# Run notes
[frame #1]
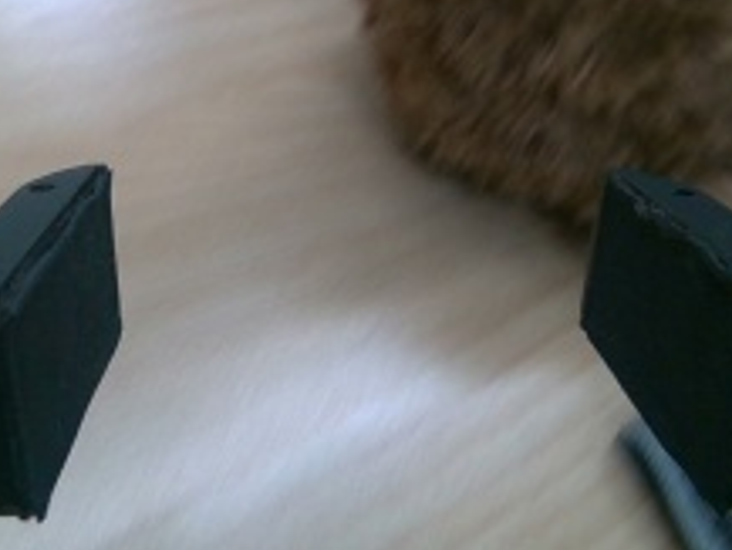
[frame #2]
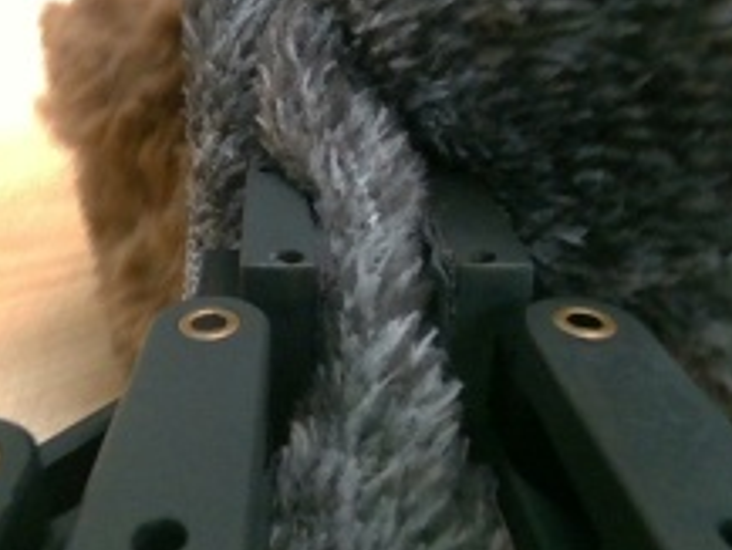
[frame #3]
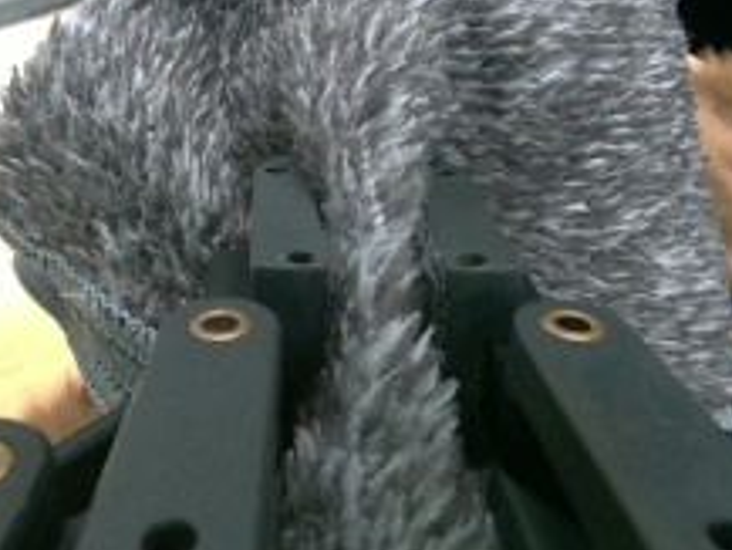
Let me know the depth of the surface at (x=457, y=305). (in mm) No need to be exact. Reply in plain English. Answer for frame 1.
It's 200 millimeters away.
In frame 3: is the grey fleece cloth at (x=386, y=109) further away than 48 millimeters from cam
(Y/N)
Y
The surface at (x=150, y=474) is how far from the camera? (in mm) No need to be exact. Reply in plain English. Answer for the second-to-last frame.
Estimated at 56 millimeters.
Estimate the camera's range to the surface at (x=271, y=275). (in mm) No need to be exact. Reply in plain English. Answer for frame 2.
It's 82 millimeters away.
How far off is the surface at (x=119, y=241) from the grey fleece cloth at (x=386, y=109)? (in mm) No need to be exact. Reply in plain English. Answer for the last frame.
Around 49 millimeters, point to point.
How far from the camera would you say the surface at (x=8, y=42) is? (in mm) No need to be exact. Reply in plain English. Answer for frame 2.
Approximately 230 millimeters.
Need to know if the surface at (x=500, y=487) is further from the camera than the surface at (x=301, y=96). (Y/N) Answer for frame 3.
N
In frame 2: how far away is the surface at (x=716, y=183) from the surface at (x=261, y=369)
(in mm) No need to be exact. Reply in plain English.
It's about 53 millimeters.
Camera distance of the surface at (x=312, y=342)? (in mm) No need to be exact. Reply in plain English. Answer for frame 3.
87 millimeters, roughly.
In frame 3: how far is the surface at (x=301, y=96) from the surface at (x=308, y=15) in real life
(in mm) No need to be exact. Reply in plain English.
I get 18 millimeters.
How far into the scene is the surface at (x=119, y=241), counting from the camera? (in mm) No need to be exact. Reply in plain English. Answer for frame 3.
Roughly 117 millimeters.
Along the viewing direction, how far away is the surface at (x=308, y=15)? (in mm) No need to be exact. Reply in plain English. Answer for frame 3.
The camera is 115 millimeters from the surface at (x=308, y=15).
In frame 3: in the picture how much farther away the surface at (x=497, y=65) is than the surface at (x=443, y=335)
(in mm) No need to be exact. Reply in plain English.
Around 28 millimeters deeper.
